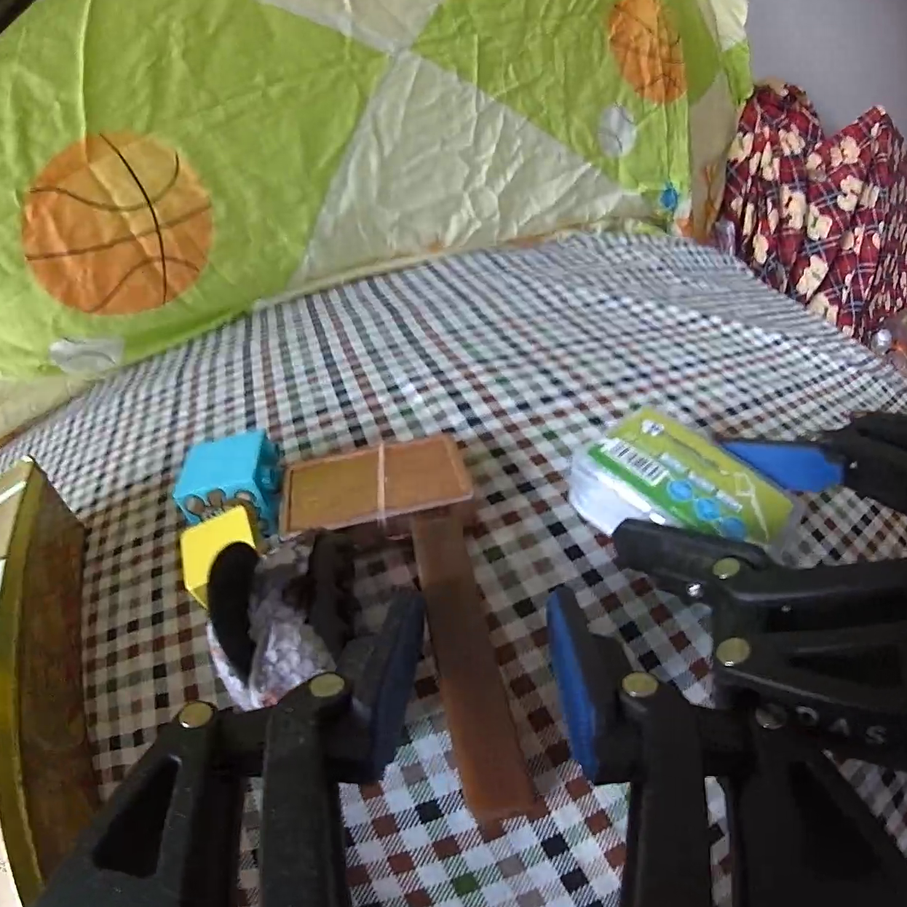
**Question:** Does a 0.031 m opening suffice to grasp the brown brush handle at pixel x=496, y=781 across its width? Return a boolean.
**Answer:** True

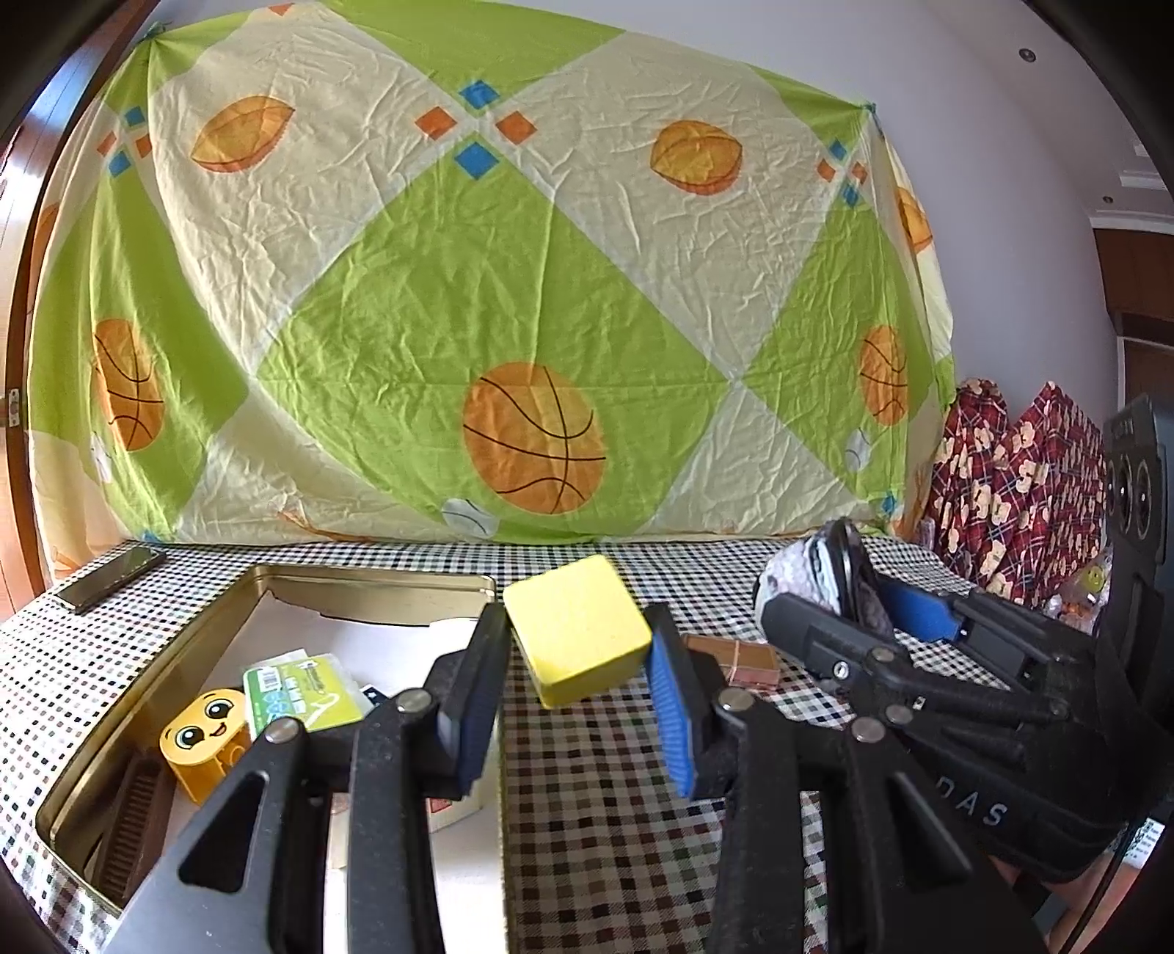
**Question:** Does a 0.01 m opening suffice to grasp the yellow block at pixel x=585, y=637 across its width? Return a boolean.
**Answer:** False

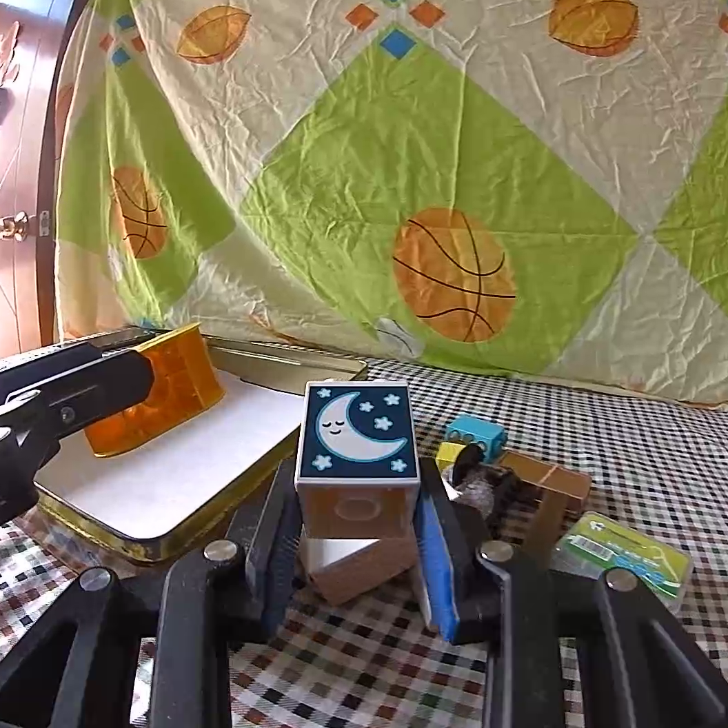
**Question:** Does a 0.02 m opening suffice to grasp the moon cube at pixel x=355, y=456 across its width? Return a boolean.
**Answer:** False

